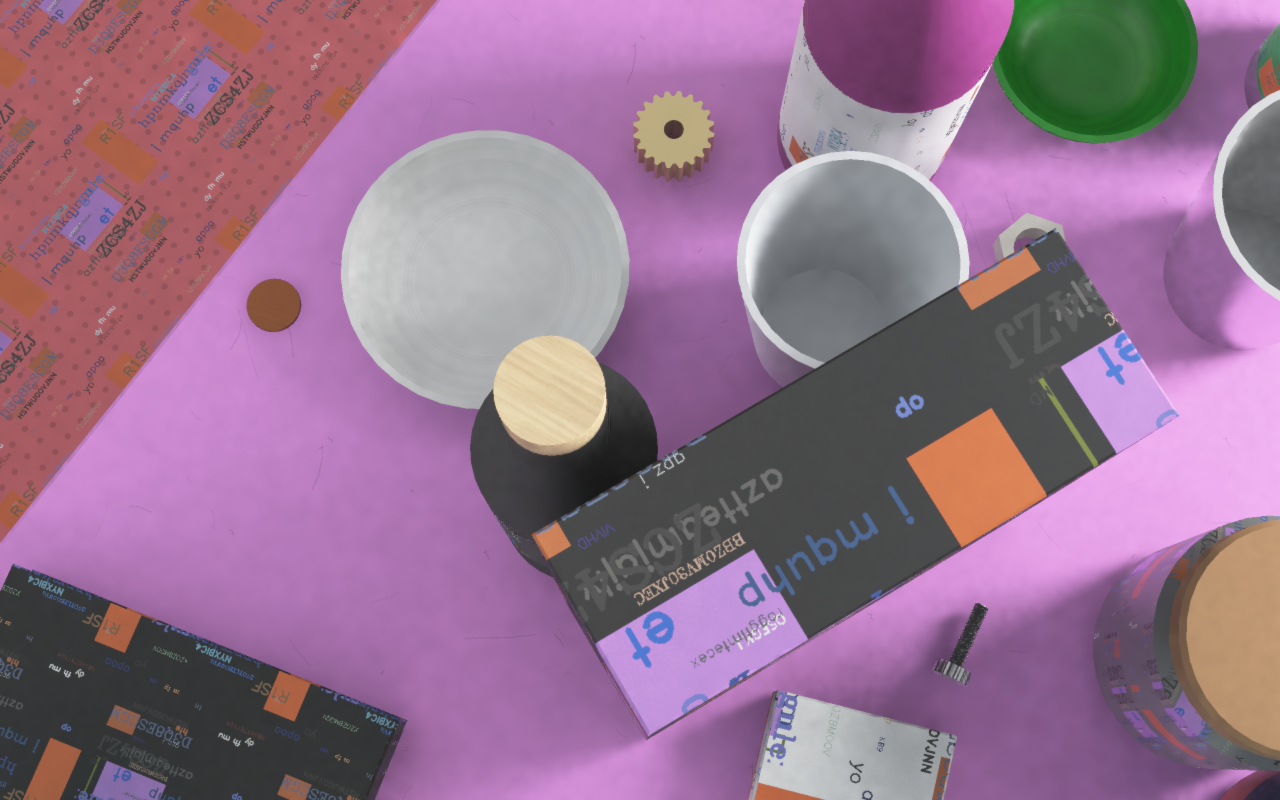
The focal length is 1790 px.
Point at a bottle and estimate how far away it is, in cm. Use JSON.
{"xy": [555, 437], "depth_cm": 47.9}
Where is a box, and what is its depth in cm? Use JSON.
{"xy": [851, 481], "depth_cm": 48.2}
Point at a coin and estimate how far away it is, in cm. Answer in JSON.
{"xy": [273, 305], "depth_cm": 72.1}
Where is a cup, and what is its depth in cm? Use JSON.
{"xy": [842, 256], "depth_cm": 70.7}
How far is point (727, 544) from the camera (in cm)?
47.9
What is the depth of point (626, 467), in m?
0.550
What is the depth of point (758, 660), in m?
0.473
